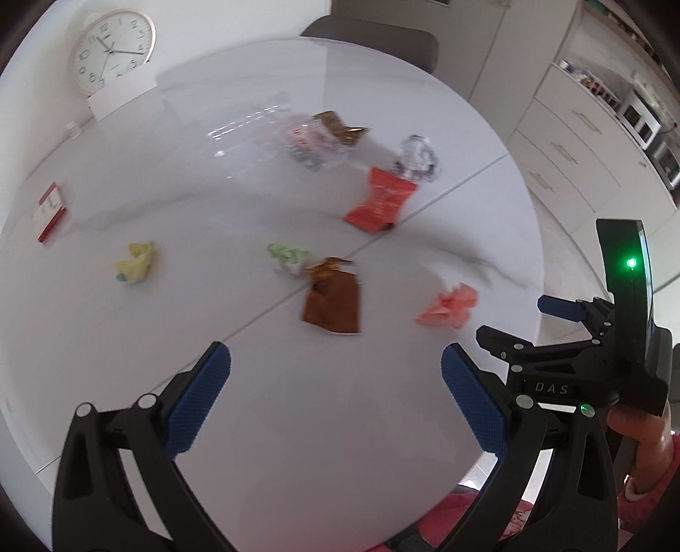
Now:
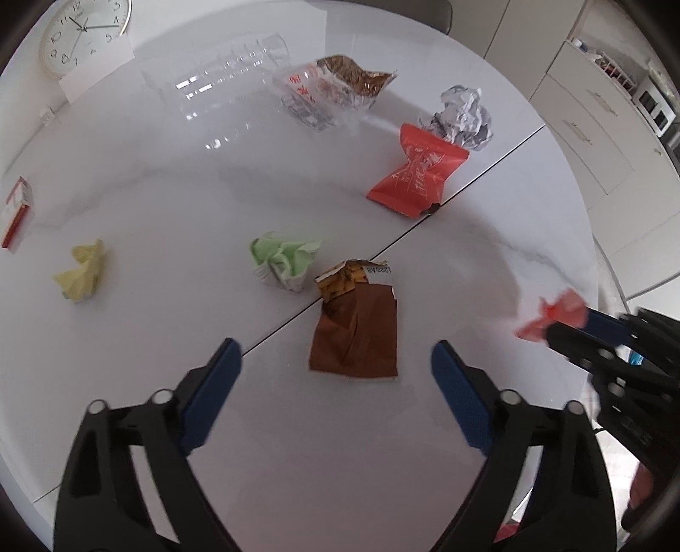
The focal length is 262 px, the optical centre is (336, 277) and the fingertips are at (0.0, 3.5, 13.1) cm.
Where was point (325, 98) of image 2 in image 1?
[319, 147]
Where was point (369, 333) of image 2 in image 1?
[340, 304]
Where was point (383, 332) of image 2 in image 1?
[349, 304]
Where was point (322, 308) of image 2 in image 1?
[312, 287]
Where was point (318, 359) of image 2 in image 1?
[308, 316]
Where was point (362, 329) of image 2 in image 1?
[336, 300]
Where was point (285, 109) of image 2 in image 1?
[289, 154]
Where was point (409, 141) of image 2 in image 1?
[374, 180]
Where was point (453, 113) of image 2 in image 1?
[406, 158]
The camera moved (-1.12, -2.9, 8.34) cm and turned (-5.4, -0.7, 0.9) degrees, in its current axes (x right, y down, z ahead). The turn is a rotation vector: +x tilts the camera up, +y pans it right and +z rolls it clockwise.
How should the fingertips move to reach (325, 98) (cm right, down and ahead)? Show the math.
Same point in image 1: (319, 147)
Lens distortion: too large to triangulate
Depth by eye ≈ 18.2 cm
Right of the camera ≈ -0.9 cm
Down from the camera ≈ -14.9 cm
Offset = (right, down, depth) - fingertips = (-0.9, -14.9, 18.2) - (0.0, 3.5, 13.1) = (-0.9, -18.4, 5.1) cm
Between the fingers? no
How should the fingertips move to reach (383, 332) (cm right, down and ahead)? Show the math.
Same point in image 1: (349, 304)
Lens distortion: small
With the camera's turn undone = (349, 304) rotated by (5.4, 0.7, -0.9) degrees = (352, 279)
Disparity in y = 279 - 332 = -53 px
Pixels from centre = 279 - 277 = 2 px
Depth = (focal length · move down - pixels from centre · move ahead) / disparity = (262 · (-2.9) - 2 · 8.34) / (-53) = (-759.8 - 16.68) / (-53) = -776.48 / (-53) = 14.7 cm
Right of the camera = (x - centre x) · depth / focal length = (383 - 336) · 14.7 / 262 = 2.6 cm
Down from the camera = (y - centre y) · depth / focal length = (332 - 277) · 14.7 / 262 = 3.1 cm
Offset = (right, down, depth) - fingertips = (2.6, 3.1, 14.7) - (0.0, 3.5, 13.1) = (2.6, -0.4, 1.6) cm
Between the fingers? no
